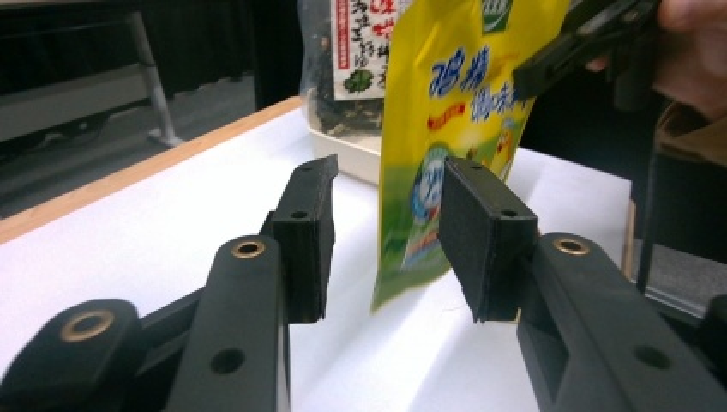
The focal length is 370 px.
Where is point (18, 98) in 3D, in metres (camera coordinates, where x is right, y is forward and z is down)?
(-1.268, 1.358, -0.395)

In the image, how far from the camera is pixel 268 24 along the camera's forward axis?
1392 millimetres

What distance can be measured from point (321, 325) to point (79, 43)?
197.0 cm

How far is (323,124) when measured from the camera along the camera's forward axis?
0.47 meters

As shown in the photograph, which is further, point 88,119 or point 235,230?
point 88,119

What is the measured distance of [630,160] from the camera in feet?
2.05

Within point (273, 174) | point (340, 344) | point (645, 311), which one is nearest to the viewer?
point (645, 311)

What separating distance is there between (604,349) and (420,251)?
16.5 cm

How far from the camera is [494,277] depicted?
84 mm

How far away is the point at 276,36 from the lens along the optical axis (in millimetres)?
1412

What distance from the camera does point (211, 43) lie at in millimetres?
2370

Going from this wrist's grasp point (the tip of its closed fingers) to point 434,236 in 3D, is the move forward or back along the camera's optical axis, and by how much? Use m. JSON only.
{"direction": "forward", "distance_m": 0.111}

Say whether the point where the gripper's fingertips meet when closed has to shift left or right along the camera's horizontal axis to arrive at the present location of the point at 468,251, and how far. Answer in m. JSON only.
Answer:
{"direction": "right", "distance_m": 0.022}

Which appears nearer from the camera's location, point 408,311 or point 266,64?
point 408,311

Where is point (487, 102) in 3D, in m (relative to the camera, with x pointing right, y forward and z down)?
(0.069, 0.206, -0.058)

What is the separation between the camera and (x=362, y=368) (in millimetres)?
270

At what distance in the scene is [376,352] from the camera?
0.28 m

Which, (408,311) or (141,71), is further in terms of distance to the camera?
(141,71)

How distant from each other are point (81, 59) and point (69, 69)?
2.66 inches

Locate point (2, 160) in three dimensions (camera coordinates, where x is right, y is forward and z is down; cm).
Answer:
(-162.8, 166.8, -20.7)

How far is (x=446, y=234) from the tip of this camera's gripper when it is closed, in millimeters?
25

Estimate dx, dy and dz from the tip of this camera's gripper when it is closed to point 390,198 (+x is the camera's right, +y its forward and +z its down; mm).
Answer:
(8, 72, 1)

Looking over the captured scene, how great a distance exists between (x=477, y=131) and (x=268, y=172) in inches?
12.78

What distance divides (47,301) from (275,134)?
1.124 feet

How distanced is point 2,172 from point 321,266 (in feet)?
7.15

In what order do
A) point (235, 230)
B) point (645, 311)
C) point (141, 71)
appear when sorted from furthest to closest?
point (141, 71)
point (235, 230)
point (645, 311)

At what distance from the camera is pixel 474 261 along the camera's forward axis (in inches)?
3.57
